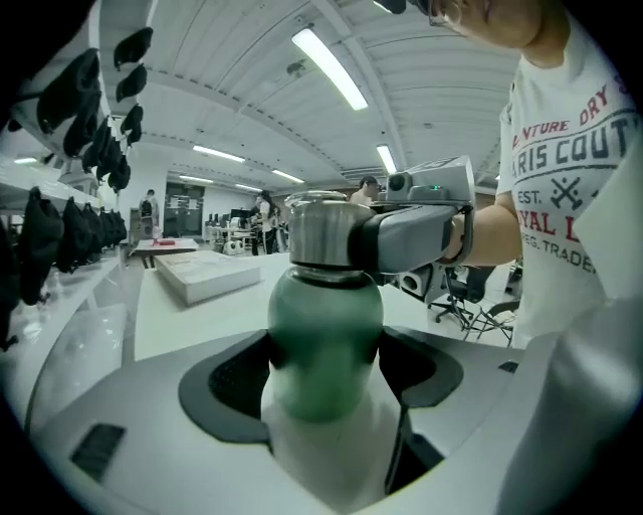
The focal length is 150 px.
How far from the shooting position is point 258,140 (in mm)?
2797

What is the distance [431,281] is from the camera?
0.419 ft

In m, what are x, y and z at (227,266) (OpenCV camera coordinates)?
(-0.205, 0.021, 0.294)

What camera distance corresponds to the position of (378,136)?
2.417 m

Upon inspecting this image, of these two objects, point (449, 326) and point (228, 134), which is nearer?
point (449, 326)

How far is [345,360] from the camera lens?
0.265ft

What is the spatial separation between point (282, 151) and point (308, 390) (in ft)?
14.338

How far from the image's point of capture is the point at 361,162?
12.046 feet

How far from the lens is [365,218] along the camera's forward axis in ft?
0.212

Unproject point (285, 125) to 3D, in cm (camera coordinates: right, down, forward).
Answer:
(-71.1, -252.6, 233.4)

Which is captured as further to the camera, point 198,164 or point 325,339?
point 198,164

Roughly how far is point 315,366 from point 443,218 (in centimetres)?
11.7

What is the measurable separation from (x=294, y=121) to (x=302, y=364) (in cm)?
337.8

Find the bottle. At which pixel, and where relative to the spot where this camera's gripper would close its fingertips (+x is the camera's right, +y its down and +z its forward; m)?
(325,342), offset (-0.007, -0.006, -0.033)

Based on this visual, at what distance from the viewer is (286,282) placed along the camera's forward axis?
90mm

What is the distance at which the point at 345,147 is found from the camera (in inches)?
119.76

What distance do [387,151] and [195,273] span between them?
10.618 ft
